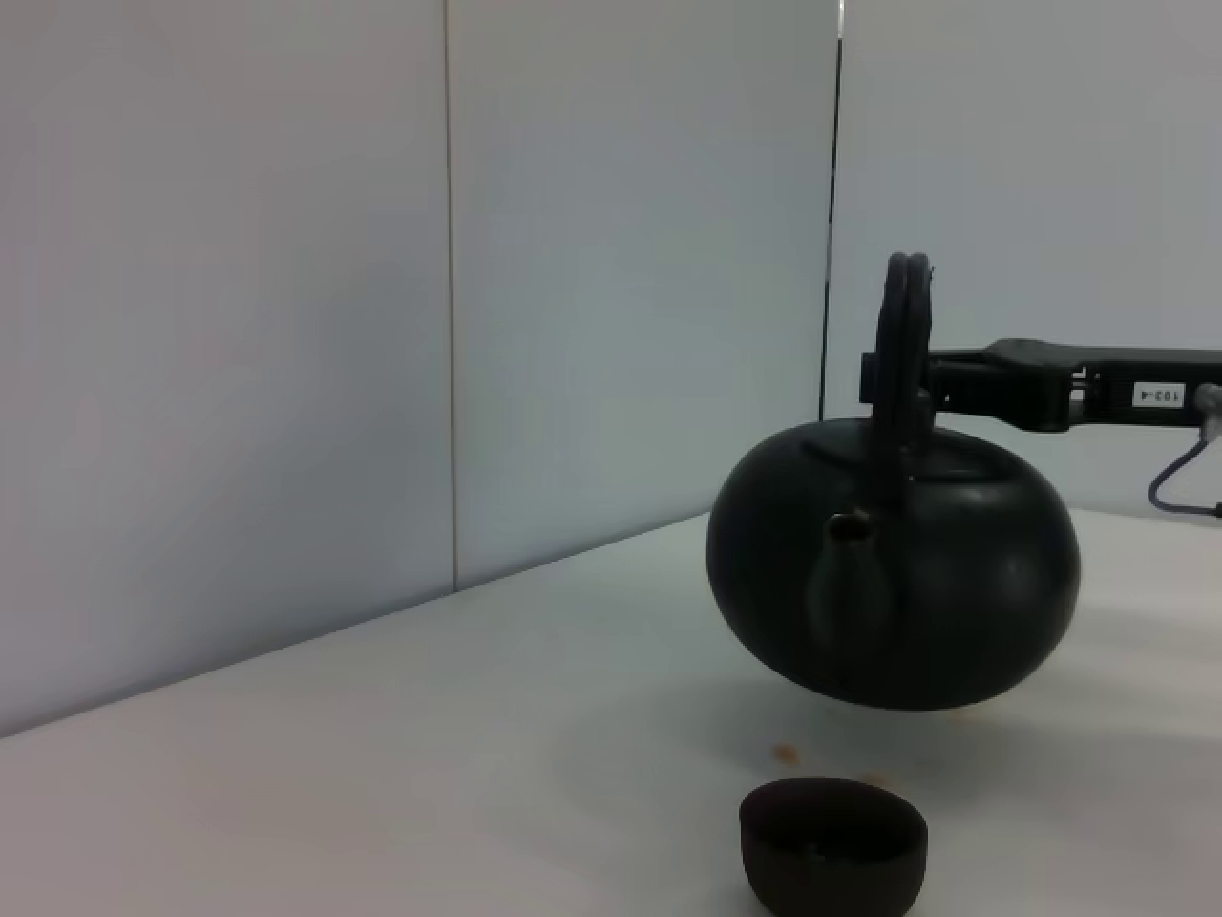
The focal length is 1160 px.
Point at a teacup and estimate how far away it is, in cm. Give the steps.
Pixel: (833, 845)
Opposite edges: (741, 847), (927, 847)
Span in the image = 927 - 741 = 186 px
Physical span: about 4.9 cm
Distance = focal length * physical span / span in the image = 1160 * 4.9 / 186 = 30.6 cm
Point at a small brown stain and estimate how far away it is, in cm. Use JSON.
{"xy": [779, 753], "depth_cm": 44.0}
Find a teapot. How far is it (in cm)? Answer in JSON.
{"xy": [892, 568], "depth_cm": 35.7}
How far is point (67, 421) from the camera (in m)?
0.466
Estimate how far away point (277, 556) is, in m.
0.553
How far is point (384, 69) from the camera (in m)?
0.558
